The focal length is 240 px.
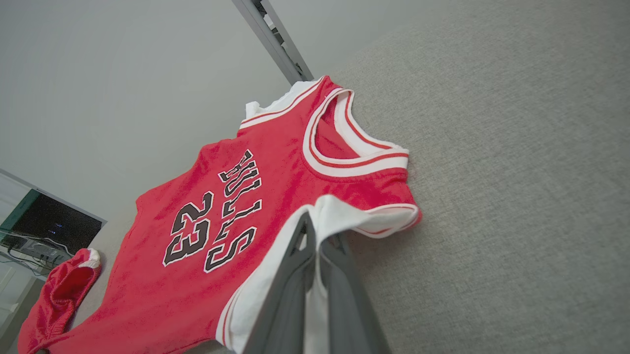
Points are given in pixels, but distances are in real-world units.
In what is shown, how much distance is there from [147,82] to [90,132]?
0.729 feet

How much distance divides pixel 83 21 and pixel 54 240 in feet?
4.09

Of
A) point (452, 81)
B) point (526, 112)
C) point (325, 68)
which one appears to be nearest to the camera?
point (526, 112)

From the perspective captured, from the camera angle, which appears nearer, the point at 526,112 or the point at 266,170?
the point at 526,112

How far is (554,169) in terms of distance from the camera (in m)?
0.13

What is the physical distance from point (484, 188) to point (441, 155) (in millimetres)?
37

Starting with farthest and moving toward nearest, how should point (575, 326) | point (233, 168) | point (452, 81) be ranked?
point (233, 168) > point (452, 81) > point (575, 326)

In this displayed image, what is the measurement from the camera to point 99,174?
0.67 m

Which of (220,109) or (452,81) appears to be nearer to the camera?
(452,81)

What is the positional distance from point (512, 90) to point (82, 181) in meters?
0.97

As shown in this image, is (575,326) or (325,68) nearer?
(575,326)

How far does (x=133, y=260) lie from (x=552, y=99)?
1.396ft

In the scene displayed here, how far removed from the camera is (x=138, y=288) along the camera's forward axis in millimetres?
247

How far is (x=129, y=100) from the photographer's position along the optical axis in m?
0.54

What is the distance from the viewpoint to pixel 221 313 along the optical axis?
0.17 meters

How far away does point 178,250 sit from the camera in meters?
0.25

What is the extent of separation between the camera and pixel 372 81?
26.7 cm

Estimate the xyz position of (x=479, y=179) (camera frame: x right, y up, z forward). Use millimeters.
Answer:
(106, -2, 152)

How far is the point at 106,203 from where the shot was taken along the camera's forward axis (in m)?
0.75

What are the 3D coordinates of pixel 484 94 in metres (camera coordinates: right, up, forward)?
(0.134, 0.064, 0.185)

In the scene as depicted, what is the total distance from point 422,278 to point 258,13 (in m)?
0.52

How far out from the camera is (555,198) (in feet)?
0.41

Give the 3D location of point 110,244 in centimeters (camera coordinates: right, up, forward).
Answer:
(-33.8, -11.4, 39.2)
